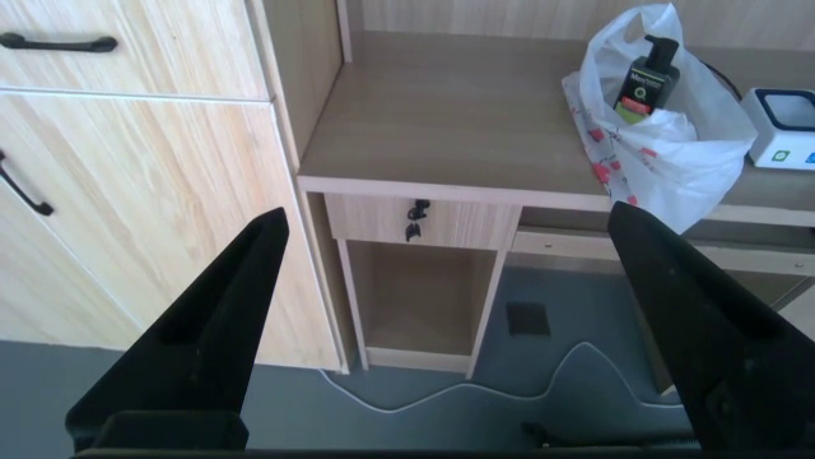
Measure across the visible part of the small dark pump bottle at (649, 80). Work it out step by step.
Physical size ≈ 6.2 cm
Edges: (629, 70), (669, 91)
Apparent size = sqrt((669 - 629)^2 + (91 - 70)^2) = 45 px
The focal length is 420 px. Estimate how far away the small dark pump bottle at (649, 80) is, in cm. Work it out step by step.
Distance = focal length * physical size / apparent size = 420 * 6.2 / 45 = 57.9 cm
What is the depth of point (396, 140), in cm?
62.2
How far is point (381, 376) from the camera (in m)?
1.072
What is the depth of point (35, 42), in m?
0.438
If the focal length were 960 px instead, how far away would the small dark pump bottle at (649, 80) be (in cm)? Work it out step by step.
Distance = focal length * physical size / apparent size = 960 * 6.2 / 45 = 132.3 cm
